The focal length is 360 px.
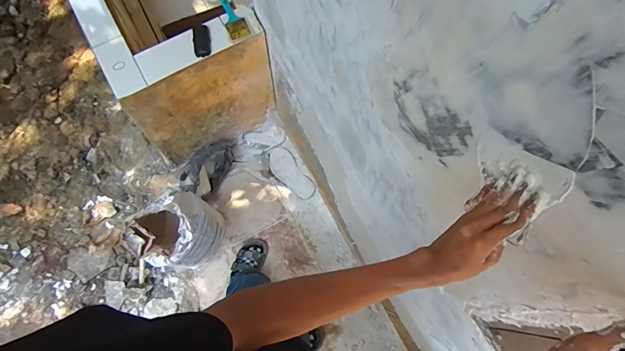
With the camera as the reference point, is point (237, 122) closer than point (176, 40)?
No

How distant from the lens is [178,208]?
113.4 cm

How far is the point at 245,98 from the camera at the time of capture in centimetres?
148.2

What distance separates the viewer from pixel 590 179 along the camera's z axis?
0.351 m

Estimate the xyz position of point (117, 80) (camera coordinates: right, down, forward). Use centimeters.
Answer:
(-61.1, -29.9, 113.7)

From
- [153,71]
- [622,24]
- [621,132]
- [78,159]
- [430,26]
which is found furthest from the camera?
[78,159]

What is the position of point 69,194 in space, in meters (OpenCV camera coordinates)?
(-1.203, 0.092, 1.790)

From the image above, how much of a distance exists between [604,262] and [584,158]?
0.124m

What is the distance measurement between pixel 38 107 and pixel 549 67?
2282 millimetres

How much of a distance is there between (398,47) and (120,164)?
1661mm

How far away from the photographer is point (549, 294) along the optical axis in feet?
1.615

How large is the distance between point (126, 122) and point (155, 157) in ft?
0.805

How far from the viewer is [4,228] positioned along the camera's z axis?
5.852 ft

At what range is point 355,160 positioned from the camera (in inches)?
38.54

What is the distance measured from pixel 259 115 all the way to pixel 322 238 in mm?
617

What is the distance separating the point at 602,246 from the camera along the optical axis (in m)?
0.373

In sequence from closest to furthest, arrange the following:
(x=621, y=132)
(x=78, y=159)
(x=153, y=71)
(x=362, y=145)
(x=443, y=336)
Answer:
(x=621, y=132), (x=362, y=145), (x=443, y=336), (x=153, y=71), (x=78, y=159)

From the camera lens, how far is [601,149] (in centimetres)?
32.8

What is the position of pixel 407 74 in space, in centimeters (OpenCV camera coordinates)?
(14.6, -15.4, 55.7)

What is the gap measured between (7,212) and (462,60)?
7.194ft

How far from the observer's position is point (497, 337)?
700 mm

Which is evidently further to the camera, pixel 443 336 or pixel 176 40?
pixel 176 40

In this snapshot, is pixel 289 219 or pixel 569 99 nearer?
pixel 569 99
